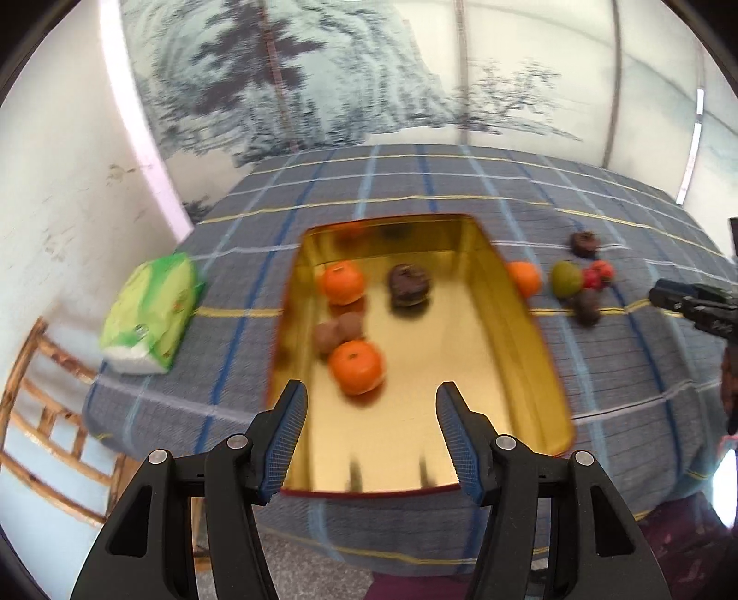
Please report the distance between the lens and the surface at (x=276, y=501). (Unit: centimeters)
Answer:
Somewhere near 15.7 cm.
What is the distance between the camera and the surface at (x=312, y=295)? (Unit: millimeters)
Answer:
277 mm from the camera.
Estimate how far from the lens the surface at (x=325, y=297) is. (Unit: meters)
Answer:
0.274 m or so.
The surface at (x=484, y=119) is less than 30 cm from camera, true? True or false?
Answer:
False.
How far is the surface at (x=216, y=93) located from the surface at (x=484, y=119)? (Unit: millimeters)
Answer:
About 776 mm, straight-line.
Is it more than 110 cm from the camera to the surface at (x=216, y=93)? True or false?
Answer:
False.
